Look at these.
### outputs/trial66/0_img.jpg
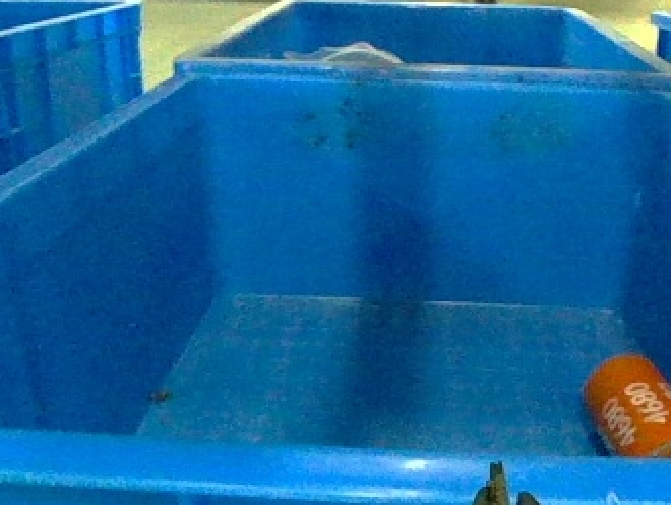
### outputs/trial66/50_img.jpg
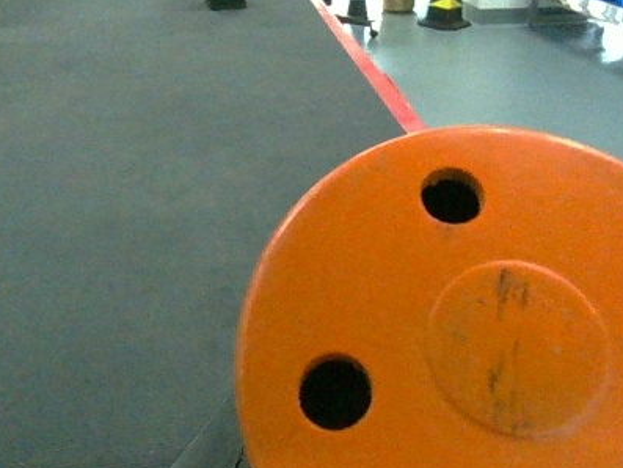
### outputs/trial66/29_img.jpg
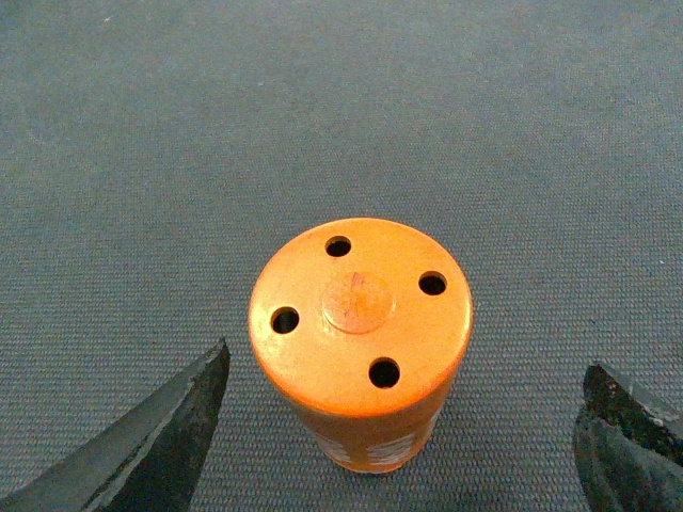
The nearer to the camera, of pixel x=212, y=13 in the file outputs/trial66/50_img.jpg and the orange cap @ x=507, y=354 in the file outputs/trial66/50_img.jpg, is the orange cap @ x=507, y=354 in the file outputs/trial66/50_img.jpg.
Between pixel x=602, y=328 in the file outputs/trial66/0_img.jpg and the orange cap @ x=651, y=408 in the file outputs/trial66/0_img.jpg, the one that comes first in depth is the orange cap @ x=651, y=408 in the file outputs/trial66/0_img.jpg.
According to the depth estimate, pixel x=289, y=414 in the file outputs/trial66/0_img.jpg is 46.4 cm from the camera.
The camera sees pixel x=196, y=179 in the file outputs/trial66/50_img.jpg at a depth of 65.0 cm.
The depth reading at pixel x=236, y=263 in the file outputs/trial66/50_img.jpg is 51.8 cm.
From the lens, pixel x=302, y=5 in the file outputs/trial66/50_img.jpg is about 133.7 cm away.
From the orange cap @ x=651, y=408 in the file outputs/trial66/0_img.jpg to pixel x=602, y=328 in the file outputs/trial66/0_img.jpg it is 16.4 cm.
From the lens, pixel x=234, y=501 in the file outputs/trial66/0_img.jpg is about 15.6 cm away.
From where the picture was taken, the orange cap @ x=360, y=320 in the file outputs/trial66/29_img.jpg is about 8.0 cm away.
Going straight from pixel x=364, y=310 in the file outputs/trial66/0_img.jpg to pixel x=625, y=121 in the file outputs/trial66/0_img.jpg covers 21.4 cm.
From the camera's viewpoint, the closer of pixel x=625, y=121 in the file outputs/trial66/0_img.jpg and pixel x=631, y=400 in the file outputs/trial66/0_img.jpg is pixel x=631, y=400 in the file outputs/trial66/0_img.jpg.
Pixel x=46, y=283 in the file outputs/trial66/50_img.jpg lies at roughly 49.6 cm from the camera.
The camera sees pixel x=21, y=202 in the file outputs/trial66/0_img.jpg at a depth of 31.5 cm.
